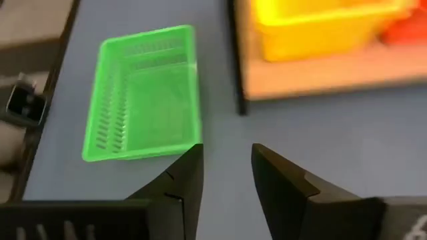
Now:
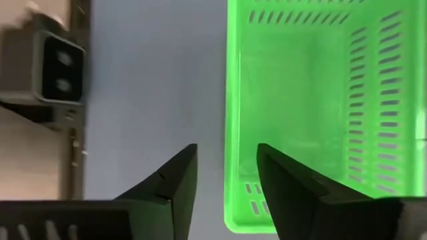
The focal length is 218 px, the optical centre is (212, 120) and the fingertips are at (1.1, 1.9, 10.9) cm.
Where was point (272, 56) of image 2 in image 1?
[145, 86]
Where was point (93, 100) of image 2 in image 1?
[50, 120]
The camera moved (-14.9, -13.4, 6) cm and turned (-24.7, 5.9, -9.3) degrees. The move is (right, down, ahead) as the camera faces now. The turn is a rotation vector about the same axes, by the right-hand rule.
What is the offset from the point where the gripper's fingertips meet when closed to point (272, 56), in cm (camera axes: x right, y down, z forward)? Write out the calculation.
In image 1: (145, 86)
Lens distortion: small
With the camera's turn undone = (145, 86) rotated by (24.7, -5.9, 9.3) degrees = (120, -45)
Shift in x = 120 - 272 = -152 px
Pixels from centre = 120 - 212 = -92 px
Depth = (focal length * move right - pixels from centre * move ahead) / shift = (218 * (-14.9) - (-92) * 6) / (-152) = (-3248.2 - (-552)) / (-152) = -2696.2 / (-152) = 17.7 cm
Right of the camera = (x - centre x) * depth / focal length = (272 - 212) * 17.7 / 218 = 4.9 cm
Down from the camera = (y - centre y) * depth / focal length = (56 - 120) * 17.7 / 218 = -5.2 cm
Offset = (right, down, depth) - fingertips = (4.9, -5.2, 17.7) - (1.1, 1.9, 10.9) = (3.8, -7.1, 6.8) cm
Would the fingertips close on that exact spot? no
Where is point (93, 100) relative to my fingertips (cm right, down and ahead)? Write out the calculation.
In image 1: (50, 120)
Lens distortion: small
With the camera's turn undone = (50, 120) rotated by (24.7, -5.9, 9.3) degrees = (-3, -22)
Shift in y = -22 - 100 = -122 px
Pixels from centre = -22 - 120 = -142 px
Depth = (focal length * move down - pixels from centre * move ahead) / shift = (218 * (-13.4) - (-142) * 6) / (-122) = (-2921.2 - (-852)) / (-122) = -2069.2 / (-122) = 17.0 cm
Right of the camera = (x - centre x) * depth / focal length = (93 - 212) * 17.0 / 218 = -9.3 cm
Down from the camera = (y - centre y) * depth / focal length = (100 - 120) * 17.0 / 218 = -1.6 cm
Offset = (right, down, depth) - fingertips = (-9.3, -1.6, 17.0) - (1.1, 1.9, 10.9) = (-10.4, -3.5, 6.1) cm
Would the fingertips close on that exact spot? no
